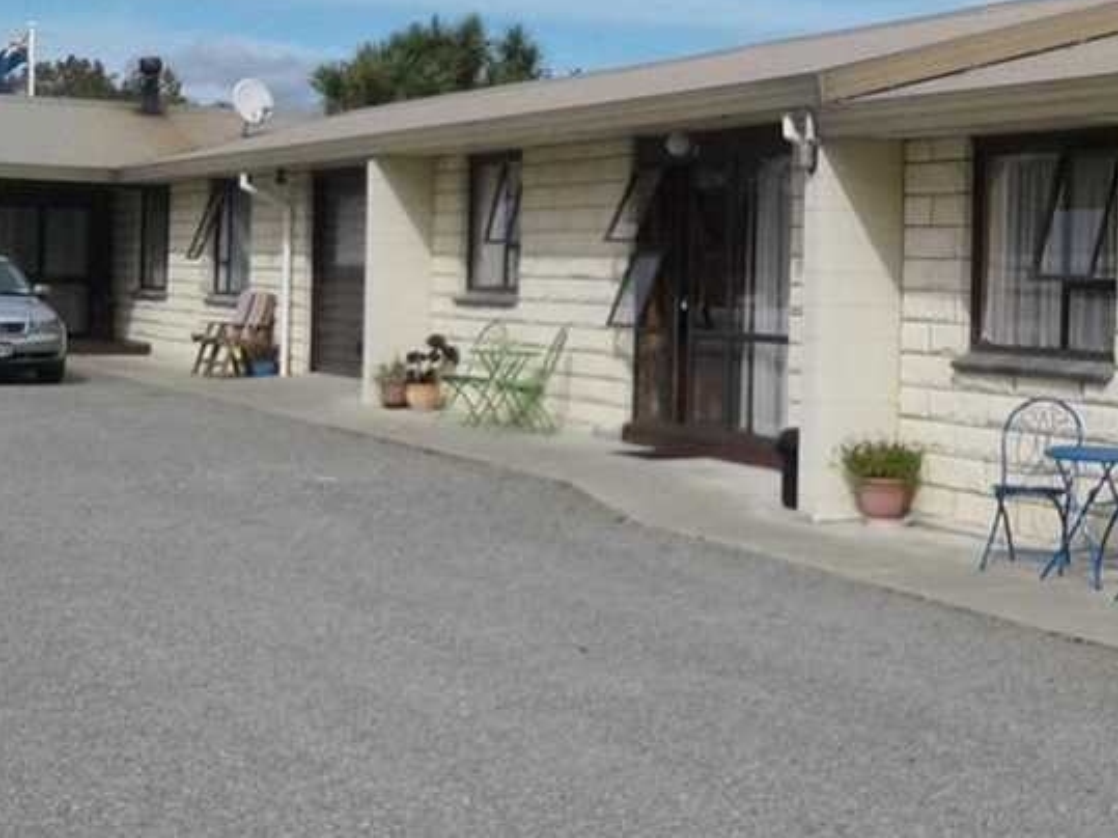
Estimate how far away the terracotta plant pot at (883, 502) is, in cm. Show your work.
Edge pixels: (853, 494), (914, 494)
Real size ~ 35.6 cm
Apparent size = 914 - 853 = 61 px
Focal length ~ 2010 px
Distance = focal length * real size / apparent size = 2010 * 35.6 / 61 = 1173.0 cm
